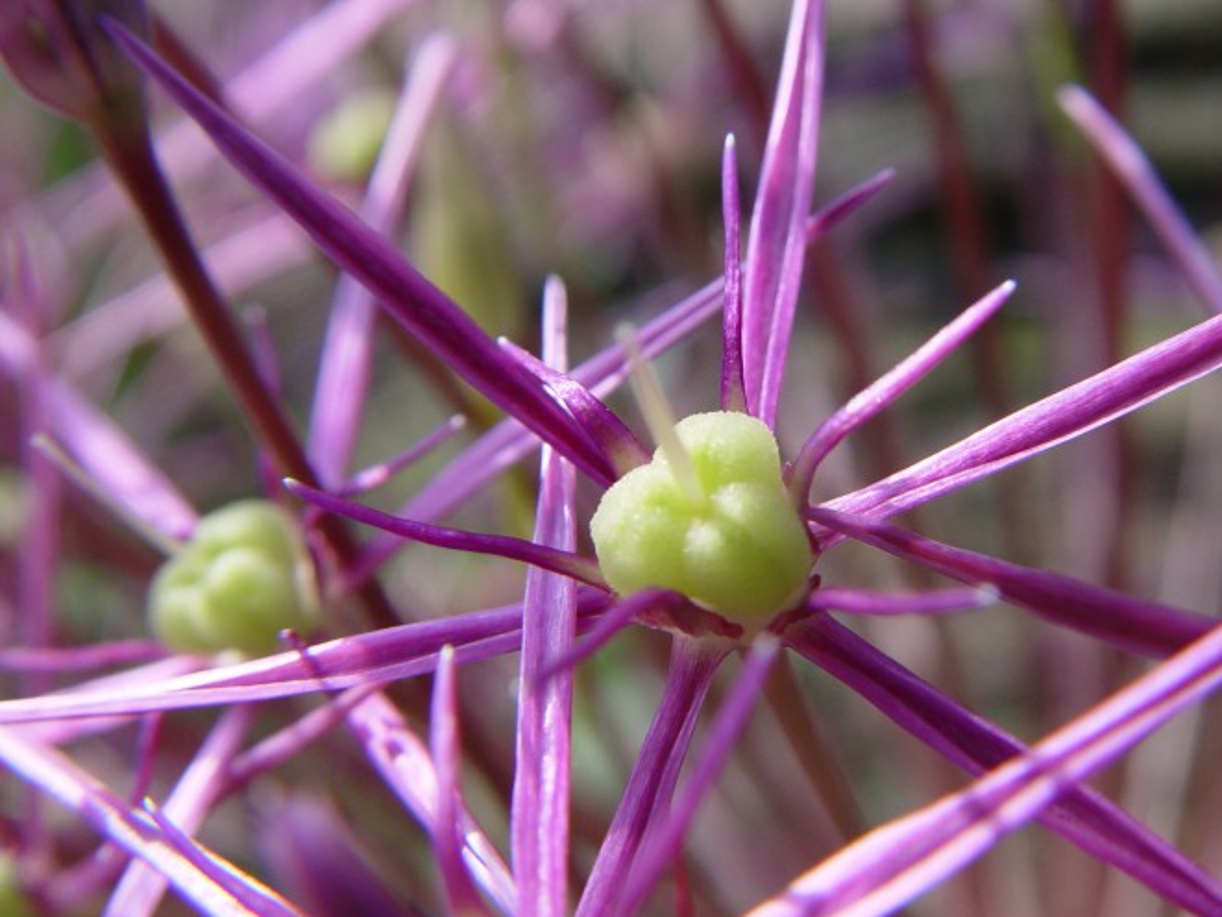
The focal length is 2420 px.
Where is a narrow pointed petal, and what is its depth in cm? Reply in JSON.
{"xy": [542, 690], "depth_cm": 5.1}
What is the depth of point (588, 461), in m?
0.056
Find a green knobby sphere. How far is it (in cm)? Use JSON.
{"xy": [708, 524], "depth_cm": 5.2}
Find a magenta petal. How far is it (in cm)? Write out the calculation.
Position in the image: (379, 270)
Opposite edges: (109, 26), (612, 477)
Span in the image = sqrt((612 - 109)^2 + (477 - 26)^2) = 676 px
True span: about 1.5 cm
Distance = focal length * true span / span in the image = 2420 * 1.5 / 676 = 5.4 cm
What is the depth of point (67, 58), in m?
0.062
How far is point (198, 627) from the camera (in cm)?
6.4
